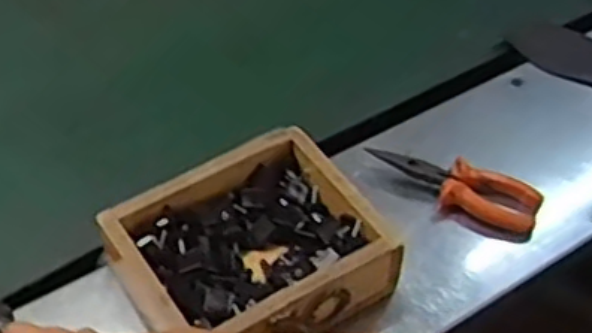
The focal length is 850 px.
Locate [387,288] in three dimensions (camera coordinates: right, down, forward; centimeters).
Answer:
(7.1, 9.4, 65.0)

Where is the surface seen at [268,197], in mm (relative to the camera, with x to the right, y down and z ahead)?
(-23, 26, 694)

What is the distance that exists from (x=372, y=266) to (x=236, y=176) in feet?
0.433

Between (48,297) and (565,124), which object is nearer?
(48,297)

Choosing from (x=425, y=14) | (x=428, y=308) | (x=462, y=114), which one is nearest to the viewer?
(x=428, y=308)

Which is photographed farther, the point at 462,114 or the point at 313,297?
the point at 462,114

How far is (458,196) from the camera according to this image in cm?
71.4

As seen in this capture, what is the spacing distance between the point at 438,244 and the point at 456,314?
0.224ft

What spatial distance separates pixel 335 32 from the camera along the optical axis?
3.902ft

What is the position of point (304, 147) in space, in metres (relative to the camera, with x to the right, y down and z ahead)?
(0.007, -0.016, 0.684)

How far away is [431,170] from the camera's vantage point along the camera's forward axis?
72.9cm

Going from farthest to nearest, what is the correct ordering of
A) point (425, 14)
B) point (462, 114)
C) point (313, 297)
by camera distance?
point (425, 14)
point (462, 114)
point (313, 297)

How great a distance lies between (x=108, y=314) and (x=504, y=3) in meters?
0.692

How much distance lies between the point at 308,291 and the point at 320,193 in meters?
0.117

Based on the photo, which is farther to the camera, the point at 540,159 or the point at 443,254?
the point at 540,159

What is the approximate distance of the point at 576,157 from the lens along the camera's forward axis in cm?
86.0

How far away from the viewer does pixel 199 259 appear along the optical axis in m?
0.645

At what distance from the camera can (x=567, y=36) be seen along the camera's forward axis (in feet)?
2.926

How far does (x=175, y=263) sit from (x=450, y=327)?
0.712ft

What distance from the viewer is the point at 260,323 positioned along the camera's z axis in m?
0.579

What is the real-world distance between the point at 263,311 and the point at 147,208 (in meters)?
0.130

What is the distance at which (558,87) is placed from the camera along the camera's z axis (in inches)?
33.47

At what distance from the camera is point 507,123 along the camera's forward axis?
0.842 meters
